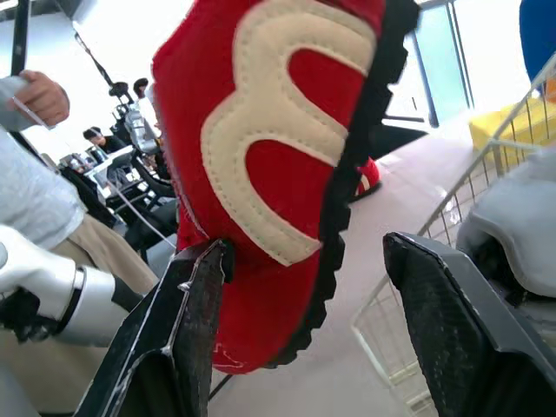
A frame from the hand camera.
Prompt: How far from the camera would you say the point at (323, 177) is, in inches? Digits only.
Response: 3.6

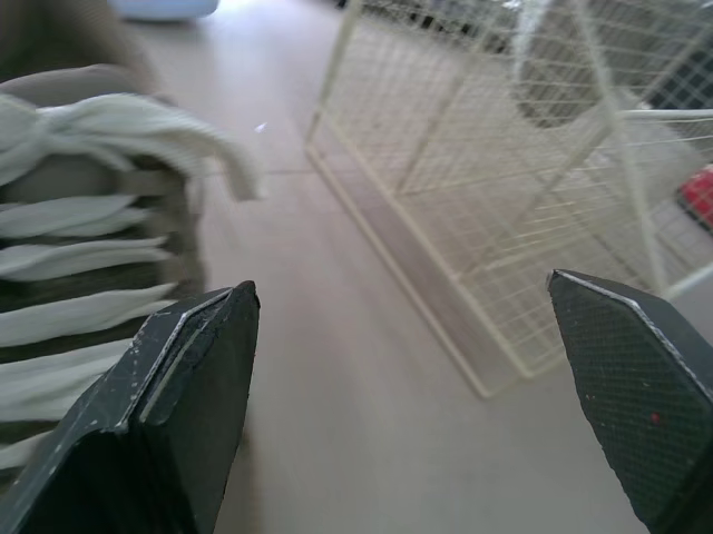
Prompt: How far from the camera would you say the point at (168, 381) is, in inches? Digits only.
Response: 2.4

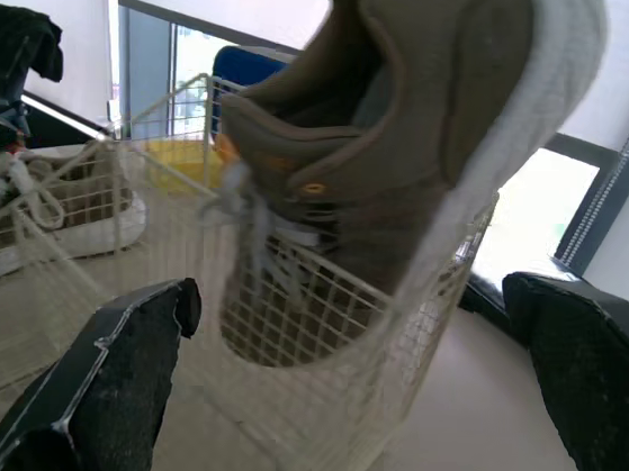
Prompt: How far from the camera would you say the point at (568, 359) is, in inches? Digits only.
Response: 3.1

